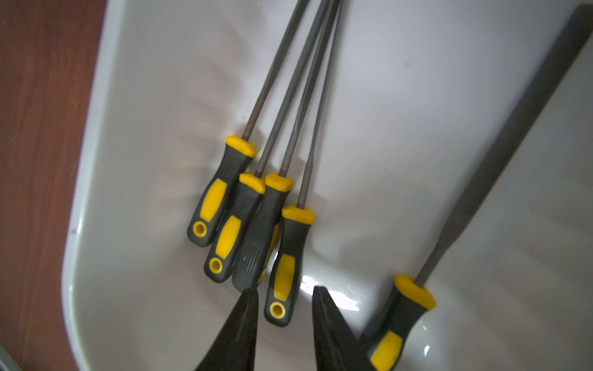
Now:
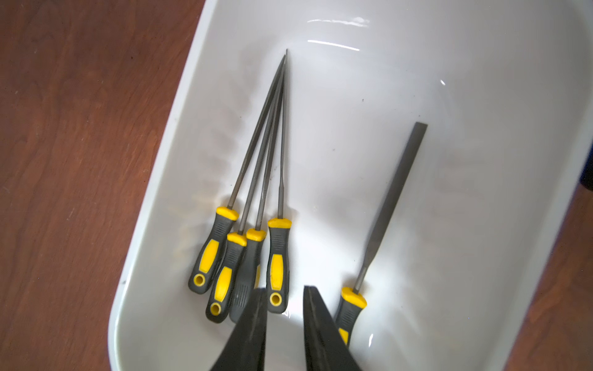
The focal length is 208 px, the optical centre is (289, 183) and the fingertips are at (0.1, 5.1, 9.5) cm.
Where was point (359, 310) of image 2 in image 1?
[422, 311]
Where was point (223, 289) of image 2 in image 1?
[228, 244]
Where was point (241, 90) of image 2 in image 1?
out of view
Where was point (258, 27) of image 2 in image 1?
out of view
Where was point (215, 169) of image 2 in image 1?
[225, 89]
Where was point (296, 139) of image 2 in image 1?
[348, 49]
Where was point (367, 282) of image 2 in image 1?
[439, 273]
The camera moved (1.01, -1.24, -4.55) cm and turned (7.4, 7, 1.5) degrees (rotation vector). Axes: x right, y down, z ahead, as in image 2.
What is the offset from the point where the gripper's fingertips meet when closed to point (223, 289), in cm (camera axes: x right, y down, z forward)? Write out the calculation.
Same point in image 1: (228, 244)
Lens distortion: small, but non-square pixels can throw off triangulation
Depth ≈ 15.1 cm
Right of the camera ≈ -4.8 cm
Down from the camera ≈ 7.2 cm
Offset = (right, down, depth) - fingertips = (-4.8, 7.2, 15.1) - (0.1, 5.1, 9.5) = (-4.9, 2.1, 5.6) cm
Would closing now pinch that exact spot? no
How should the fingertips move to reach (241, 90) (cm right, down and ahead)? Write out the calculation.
Same point in image 1: out of view, so can't triangulate
Depth ≈ 14.6 cm
Right of the camera ≈ -3.4 cm
Down from the camera ≈ -6.1 cm
Offset = (right, down, depth) - fingertips = (-3.4, -6.1, 14.6) - (0.1, 5.1, 9.5) = (-3.5, -11.2, 5.1) cm
Would closing now pinch that exact spot? no
